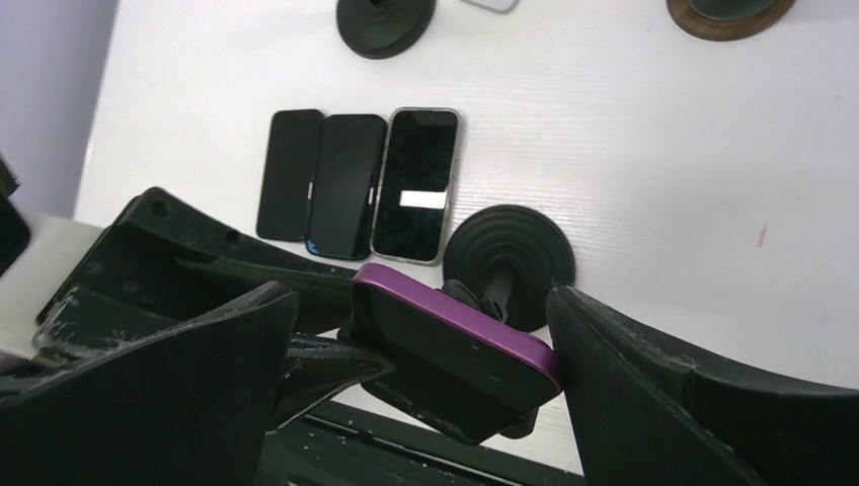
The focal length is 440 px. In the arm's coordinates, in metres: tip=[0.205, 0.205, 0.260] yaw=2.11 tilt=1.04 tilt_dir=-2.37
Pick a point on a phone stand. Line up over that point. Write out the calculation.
Phone stand: pixel (380, 24)
Going straight down, the gripper lands at: (526, 294)
Offset right in the image ≈ -0.141 m
Offset up in the image ≈ 0.275 m
Image right, in the arm's axes = (cos(yaw), sin(yaw)) = (cos(2.11), sin(2.11)) = (-0.513, 0.858)
Image up, in the arm's axes = (-sin(yaw), cos(yaw)) = (-0.858, -0.513)
Move = offset right × image right + offset up × image up = -0.141 × (-0.513, 0.858) + 0.275 × (-0.858, -0.513) = (-0.164, -0.262) m
New position = tip + move = (0.205, 0.205) + (-0.164, -0.262) = (0.041, -0.057) m
Length of the move = √((-0.164)² + (-0.262)²) = 0.309 m
Lined up already (within 0.02 m)? 0.309 ≥ 0.02, so no
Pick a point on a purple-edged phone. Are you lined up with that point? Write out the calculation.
Purple-edged phone: pixel (475, 375)
Going straight down, the gripper lands at: (526, 294)
Offset right in the image ≈ 0.018 m (measured in the arm's xy plane; from this camera angle, the point appears left of the landing spot)
Offset up in the image ≈ -0.027 m
Image right, in the arm's axes = (cos(yaw), sin(yaw)) = (cos(2.11), sin(2.11)) = (-0.513, 0.858)
Image up, in the arm's axes = (-sin(yaw), cos(yaw)) = (-0.858, -0.513)
Move = offset right × image right + offset up × image up = 0.018 × (-0.513, 0.858) + (-0.027) × (-0.858, -0.513) = (0.014, 0.029) m
New position = tip + move = (0.205, 0.205) + (0.014, 0.029) = (0.219, 0.234) m
Length of the move = √(0.014² + 0.029²) = 0.032 m
Lined up (within 0.02 m)? 0.032 ≥ 0.02, so no
